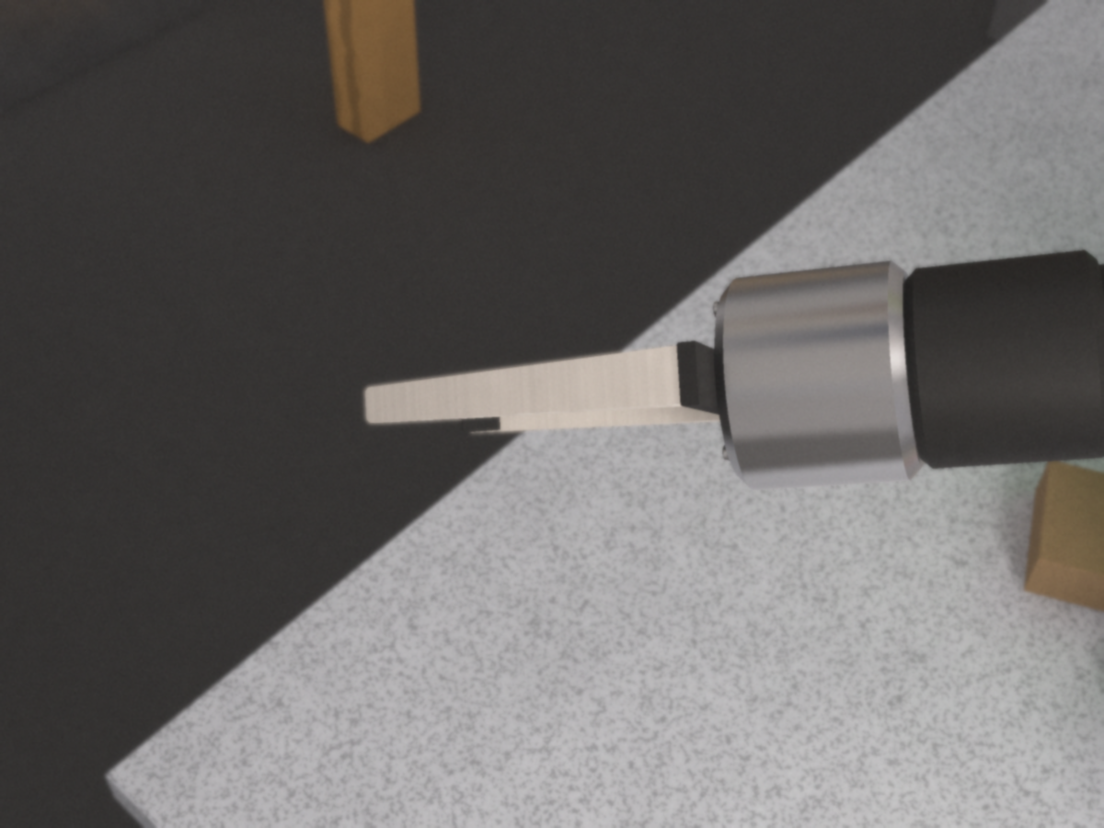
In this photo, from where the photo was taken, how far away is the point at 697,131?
90.99 inches

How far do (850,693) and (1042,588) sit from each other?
0.454ft

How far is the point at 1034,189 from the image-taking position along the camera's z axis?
108.4cm

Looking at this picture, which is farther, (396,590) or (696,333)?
(696,333)

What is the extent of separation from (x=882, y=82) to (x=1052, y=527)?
173.7 centimetres

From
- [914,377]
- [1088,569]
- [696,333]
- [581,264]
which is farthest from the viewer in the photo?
[581,264]

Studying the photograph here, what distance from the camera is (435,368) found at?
1.94 metres

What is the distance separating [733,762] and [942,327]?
419 mm

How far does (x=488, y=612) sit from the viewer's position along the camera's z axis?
813 millimetres

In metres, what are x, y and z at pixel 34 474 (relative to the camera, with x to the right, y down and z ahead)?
(-0.661, 0.077, 1.796)

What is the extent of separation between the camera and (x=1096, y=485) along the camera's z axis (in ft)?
2.77

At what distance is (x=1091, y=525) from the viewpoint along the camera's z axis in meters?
0.82

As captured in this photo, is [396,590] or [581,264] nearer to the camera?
[396,590]

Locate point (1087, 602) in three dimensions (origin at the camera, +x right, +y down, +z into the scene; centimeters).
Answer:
(31.2, 11.0, 81.9)

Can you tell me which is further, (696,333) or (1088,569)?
(696,333)

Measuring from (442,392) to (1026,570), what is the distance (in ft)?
1.74

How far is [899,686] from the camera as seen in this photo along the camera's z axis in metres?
0.79

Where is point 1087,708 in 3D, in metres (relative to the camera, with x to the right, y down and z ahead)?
(0.296, 0.163, 0.778)

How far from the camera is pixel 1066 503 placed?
0.83m

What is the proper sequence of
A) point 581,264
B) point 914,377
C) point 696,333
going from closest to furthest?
point 914,377 → point 696,333 → point 581,264

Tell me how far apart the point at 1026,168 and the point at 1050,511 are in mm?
377

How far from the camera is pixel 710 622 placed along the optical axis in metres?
0.81

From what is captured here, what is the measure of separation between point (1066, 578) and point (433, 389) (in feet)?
1.71
